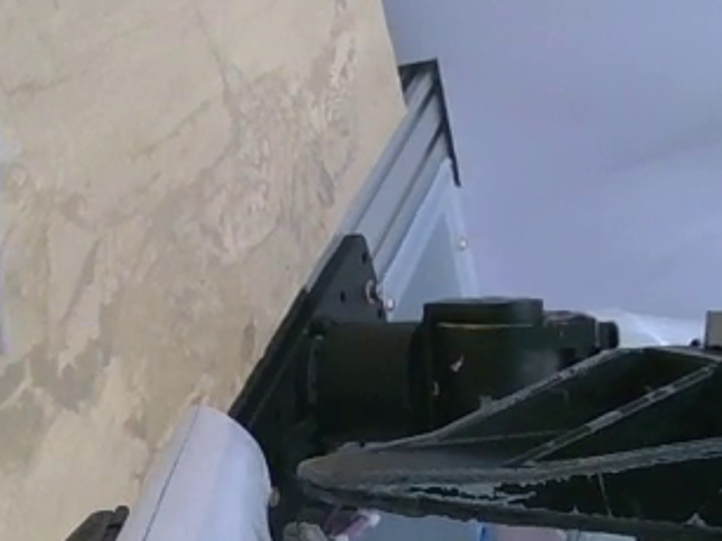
Query: If I'm looking through this camera, how far away is the spot at (234,116)?
Result: As far as I can tell, the spot at (234,116) is 476 millimetres from the camera.
Query: does the spot at (591,431) exceed 100 millimetres in distance from the camera
Write 1 for yes and 0 for no.
Result: 1
Query: I want the one farther from the camera, the spot at (45,443) or the spot at (636,191).
Result: Ranking the spot at (45,443) and the spot at (636,191) by depth, the farther comes out as the spot at (636,191).
Query: I'd like the distance from the camera to the spot at (535,165).
Result: Looking through the camera, the spot at (535,165) is about 769 millimetres away.
Query: Tell me if the spot at (67,521) is nearer to the camera than 800 millimetres. Write 1 for yes and 0 for no.
Result: 1
